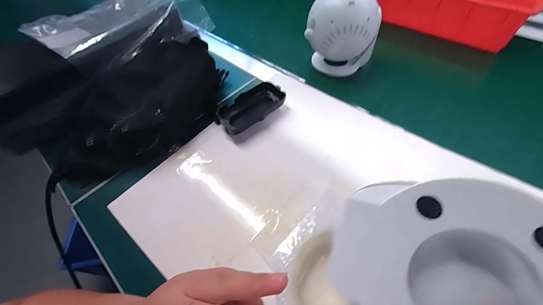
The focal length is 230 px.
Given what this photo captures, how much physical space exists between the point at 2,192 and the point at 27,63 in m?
0.230

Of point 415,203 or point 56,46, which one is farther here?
point 56,46

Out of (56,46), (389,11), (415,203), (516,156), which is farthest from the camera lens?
(389,11)

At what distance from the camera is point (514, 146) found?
1.077 feet

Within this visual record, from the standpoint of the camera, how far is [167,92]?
342 mm

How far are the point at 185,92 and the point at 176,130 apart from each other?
6.2cm

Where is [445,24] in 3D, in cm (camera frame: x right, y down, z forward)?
(34.2, -25.1, 45.9)

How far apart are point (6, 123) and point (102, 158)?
131 millimetres

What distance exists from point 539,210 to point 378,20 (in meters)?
0.374

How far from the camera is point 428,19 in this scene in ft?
1.539

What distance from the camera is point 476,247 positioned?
11.3cm

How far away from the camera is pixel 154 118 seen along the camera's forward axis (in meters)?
0.333

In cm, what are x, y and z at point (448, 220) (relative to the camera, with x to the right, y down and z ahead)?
(8.0, 3.1, 10.5)

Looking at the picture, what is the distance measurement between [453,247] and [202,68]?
0.391 meters

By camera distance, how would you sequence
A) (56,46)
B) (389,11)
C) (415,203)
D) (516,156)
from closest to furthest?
(415,203) → (516,156) → (56,46) → (389,11)

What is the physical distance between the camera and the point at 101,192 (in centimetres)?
32.3

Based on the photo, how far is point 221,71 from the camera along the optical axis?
44.0 cm

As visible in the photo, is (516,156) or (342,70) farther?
(342,70)

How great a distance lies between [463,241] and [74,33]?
54.3 cm

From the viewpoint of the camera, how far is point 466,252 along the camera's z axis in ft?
0.374

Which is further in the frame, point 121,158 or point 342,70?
point 342,70

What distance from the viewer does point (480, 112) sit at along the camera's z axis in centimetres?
38.6

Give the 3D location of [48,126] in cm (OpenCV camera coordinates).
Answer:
(-32.6, -3.8, 34.3)
